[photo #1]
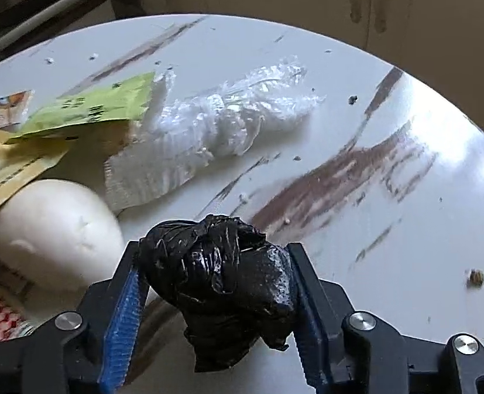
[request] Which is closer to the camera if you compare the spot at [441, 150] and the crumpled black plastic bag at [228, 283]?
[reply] the crumpled black plastic bag at [228, 283]
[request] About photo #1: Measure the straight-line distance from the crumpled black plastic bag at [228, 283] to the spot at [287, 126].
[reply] approx. 10.8 cm
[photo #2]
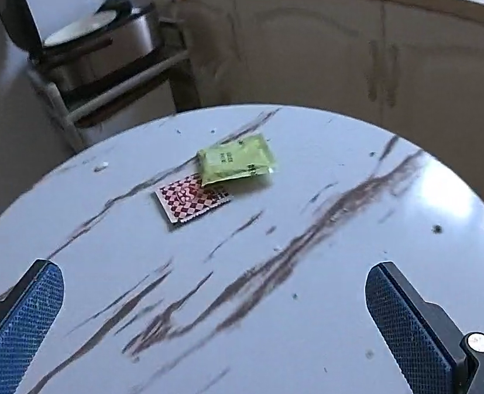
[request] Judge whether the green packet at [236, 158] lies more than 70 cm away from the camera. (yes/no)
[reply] no
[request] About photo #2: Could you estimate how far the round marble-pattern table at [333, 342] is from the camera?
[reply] approx. 24.7 cm
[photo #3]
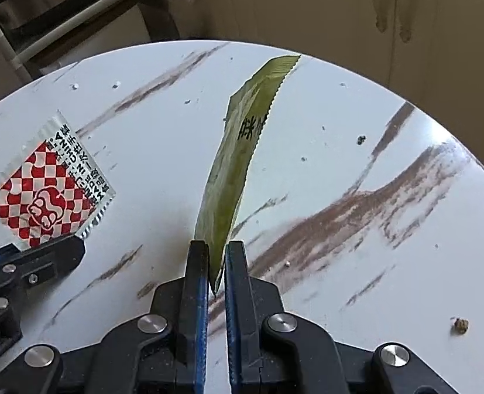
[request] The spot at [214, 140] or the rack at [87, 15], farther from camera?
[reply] the rack at [87, 15]
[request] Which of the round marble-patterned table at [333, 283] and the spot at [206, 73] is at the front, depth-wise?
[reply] the round marble-patterned table at [333, 283]
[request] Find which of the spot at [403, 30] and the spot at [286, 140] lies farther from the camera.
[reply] the spot at [403, 30]
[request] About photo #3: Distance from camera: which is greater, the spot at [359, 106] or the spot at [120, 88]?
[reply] the spot at [120, 88]
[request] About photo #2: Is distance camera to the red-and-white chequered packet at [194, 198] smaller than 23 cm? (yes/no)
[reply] no
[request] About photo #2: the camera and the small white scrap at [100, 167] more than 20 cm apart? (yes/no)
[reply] yes
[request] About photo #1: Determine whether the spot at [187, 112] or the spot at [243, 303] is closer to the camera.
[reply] the spot at [243, 303]
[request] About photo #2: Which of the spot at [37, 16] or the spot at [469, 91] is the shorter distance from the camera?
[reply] the spot at [469, 91]
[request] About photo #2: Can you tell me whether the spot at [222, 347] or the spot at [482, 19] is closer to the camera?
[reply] the spot at [222, 347]
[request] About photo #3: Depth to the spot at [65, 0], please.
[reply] approx. 66.3 cm
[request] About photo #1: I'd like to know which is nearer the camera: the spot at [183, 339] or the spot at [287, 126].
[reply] the spot at [183, 339]
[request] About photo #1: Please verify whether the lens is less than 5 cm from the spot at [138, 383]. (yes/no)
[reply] no
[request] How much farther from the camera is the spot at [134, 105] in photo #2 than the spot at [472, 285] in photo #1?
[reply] 87.9 cm
